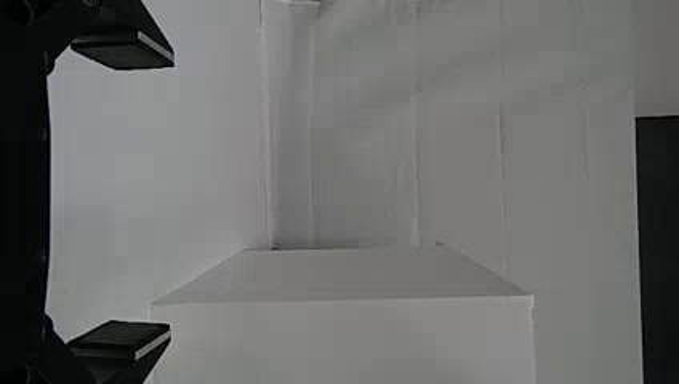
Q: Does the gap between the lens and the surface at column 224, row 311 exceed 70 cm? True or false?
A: False
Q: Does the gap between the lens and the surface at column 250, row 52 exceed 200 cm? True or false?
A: False
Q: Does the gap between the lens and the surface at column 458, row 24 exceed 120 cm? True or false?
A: False
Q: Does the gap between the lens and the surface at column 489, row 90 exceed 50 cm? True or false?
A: True
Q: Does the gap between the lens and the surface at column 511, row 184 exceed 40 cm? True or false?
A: True
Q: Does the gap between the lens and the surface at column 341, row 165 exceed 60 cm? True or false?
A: True
